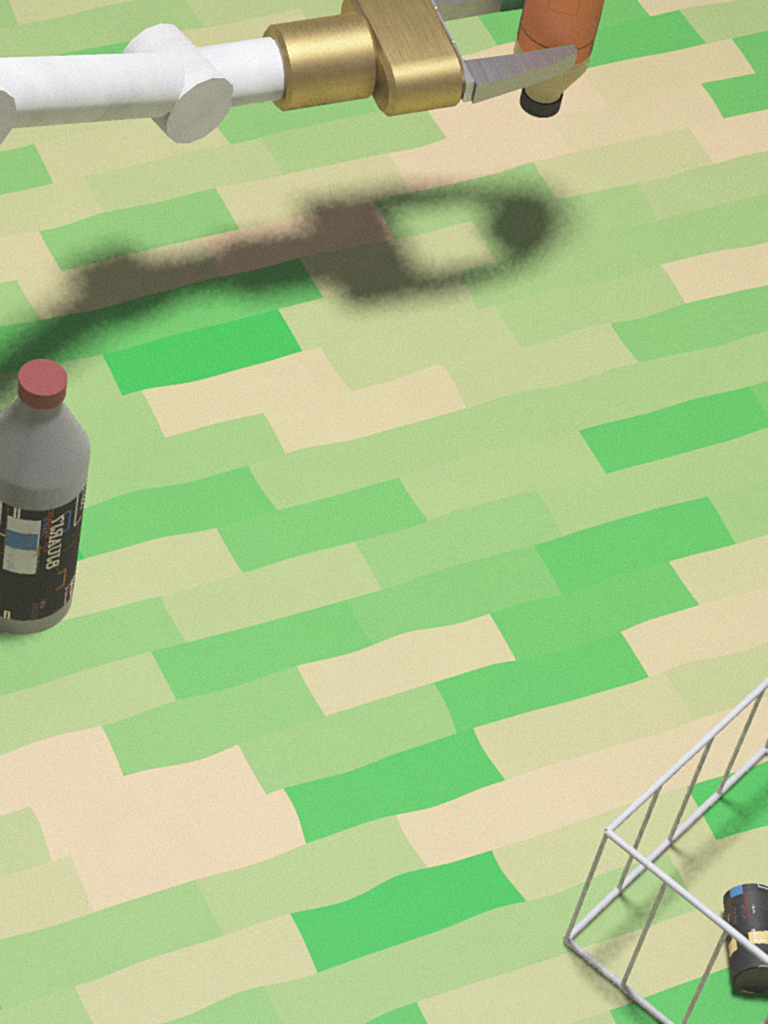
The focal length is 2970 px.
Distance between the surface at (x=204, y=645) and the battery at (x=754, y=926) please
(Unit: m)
Best guess: 0.41 m.
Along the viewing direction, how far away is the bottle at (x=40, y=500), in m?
The bottle at (x=40, y=500) sits about 1.85 m away.
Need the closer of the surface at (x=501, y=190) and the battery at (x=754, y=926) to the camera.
Should be the battery at (x=754, y=926).
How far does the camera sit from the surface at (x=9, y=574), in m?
1.91 m or so.
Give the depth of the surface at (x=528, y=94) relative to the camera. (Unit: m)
About 2.11 m.
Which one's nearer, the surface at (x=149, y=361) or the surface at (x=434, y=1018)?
The surface at (x=434, y=1018) is nearer.
